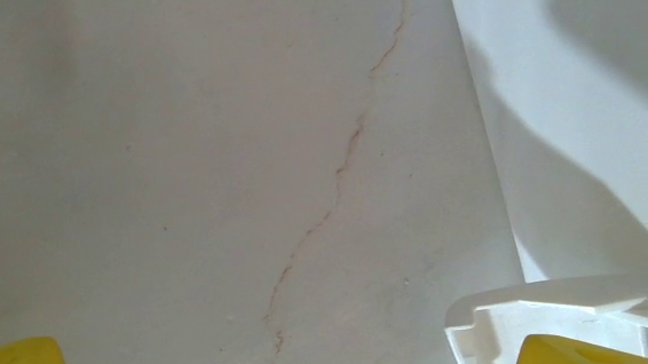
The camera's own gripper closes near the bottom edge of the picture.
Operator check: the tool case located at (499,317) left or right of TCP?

Right.

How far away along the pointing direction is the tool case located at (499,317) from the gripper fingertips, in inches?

About 1.0 in.

